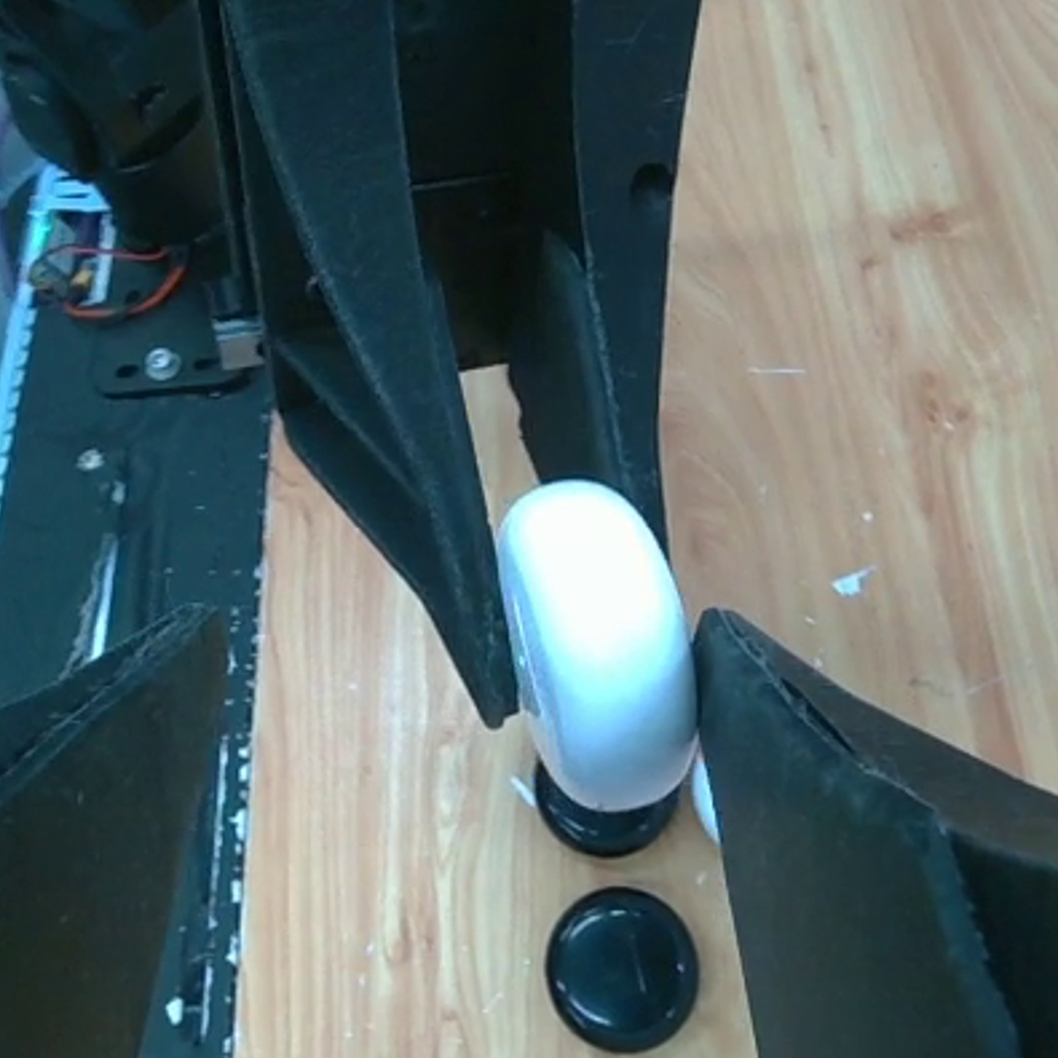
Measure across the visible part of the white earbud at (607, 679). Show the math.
Actual size ≈ 4.7 cm
Endpoints: (572, 482), (631, 809)
Size in pixels = √((631 - 572)² + (809 - 482)²) = 332 px
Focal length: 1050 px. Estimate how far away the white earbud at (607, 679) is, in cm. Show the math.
Depth = focal length · actual size / size in pixels = 1050 · 4.7 / 332 = 14.9 cm
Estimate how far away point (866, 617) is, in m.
0.38
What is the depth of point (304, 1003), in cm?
35.0
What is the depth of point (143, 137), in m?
0.39
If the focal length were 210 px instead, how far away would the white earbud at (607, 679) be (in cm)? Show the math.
Depth = focal length · actual size / size in pixels = 210 · 4.7 / 332 = 3.0 cm
